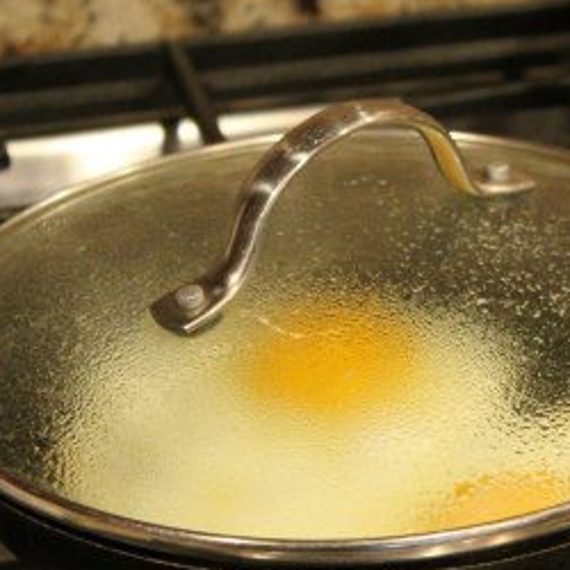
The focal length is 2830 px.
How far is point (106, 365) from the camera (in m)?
0.748
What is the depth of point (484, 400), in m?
0.744
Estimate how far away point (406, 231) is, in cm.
81.1
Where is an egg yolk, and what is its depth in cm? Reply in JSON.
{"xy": [336, 359], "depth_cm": 75.3}
